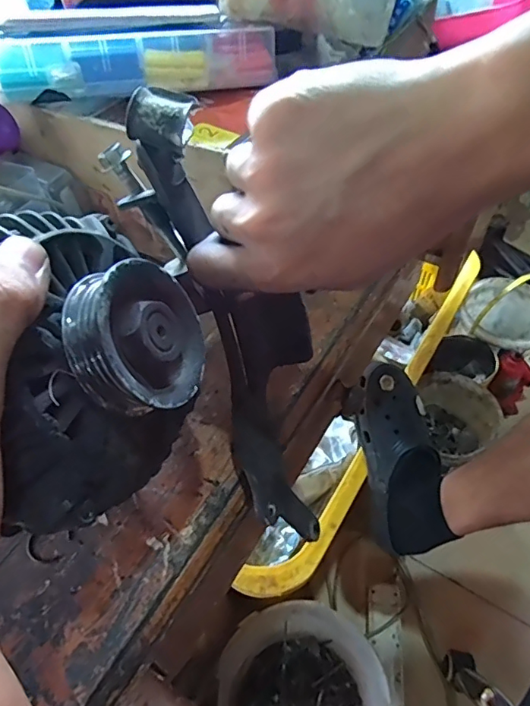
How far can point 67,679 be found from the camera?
0.218 metres

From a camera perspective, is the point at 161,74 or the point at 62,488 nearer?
the point at 62,488

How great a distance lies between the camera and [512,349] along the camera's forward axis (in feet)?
3.758

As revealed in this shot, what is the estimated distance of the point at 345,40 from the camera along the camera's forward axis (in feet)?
1.238

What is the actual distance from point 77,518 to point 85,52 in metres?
0.306

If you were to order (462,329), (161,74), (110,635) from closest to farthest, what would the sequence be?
(110,635), (161,74), (462,329)

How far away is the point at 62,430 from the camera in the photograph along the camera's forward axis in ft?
0.561

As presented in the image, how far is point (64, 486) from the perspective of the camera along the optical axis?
173 mm

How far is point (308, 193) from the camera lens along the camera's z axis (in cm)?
18.5

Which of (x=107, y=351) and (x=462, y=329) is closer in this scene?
(x=107, y=351)

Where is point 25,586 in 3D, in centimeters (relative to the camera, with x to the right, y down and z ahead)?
(-11.6, 11.3, 24.4)

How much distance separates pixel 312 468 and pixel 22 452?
680 mm

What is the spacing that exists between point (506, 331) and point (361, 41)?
3.772 feet

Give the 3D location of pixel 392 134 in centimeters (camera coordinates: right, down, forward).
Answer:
(4.5, -7.6, 17.9)

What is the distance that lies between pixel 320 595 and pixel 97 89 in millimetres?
948

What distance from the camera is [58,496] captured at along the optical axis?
0.171 m

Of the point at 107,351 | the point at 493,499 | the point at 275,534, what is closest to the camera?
the point at 107,351

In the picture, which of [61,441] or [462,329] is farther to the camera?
[462,329]

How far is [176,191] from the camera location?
243 mm

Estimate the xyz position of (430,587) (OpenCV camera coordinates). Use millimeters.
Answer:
(324, 458, 987)

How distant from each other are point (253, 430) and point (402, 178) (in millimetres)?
147

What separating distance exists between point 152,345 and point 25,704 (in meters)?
0.110

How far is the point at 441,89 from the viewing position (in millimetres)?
174
